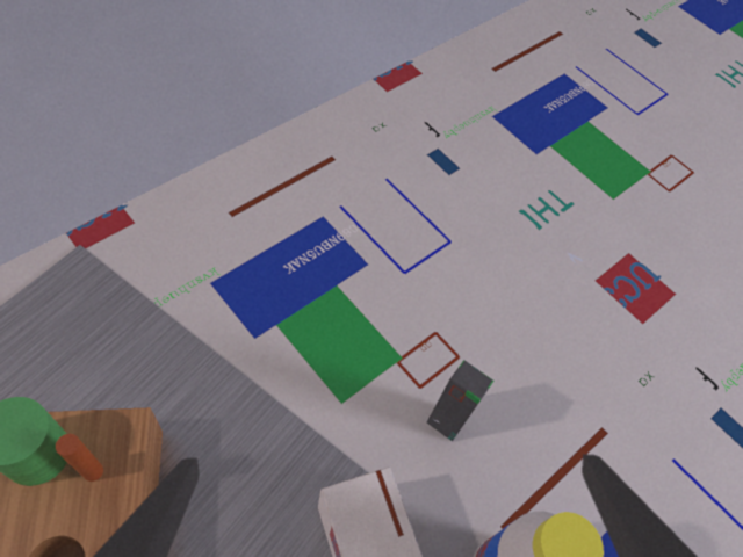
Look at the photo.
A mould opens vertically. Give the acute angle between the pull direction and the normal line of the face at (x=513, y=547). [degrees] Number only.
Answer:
67
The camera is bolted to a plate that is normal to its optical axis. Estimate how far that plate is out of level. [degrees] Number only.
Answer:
32
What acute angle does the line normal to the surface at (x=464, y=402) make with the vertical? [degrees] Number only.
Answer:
90
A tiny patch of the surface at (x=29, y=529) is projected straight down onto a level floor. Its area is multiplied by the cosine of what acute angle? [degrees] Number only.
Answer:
0
